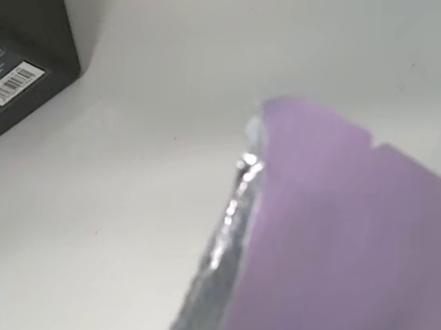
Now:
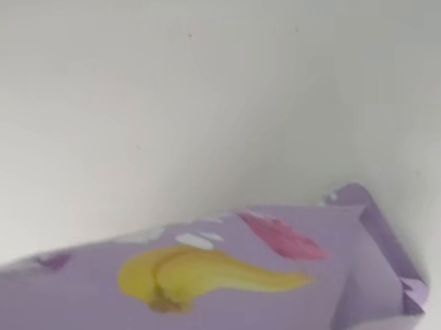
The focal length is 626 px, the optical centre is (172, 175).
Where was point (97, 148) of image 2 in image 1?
out of view
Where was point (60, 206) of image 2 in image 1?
out of view
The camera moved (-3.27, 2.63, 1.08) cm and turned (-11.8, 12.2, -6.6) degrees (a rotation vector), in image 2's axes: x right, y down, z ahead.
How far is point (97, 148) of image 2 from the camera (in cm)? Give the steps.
In image 1: out of view, so can't triangulate
Depth: about 33.5 cm
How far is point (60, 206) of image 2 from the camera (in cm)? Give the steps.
In image 1: out of view, so can't triangulate
Depth: about 33.9 cm
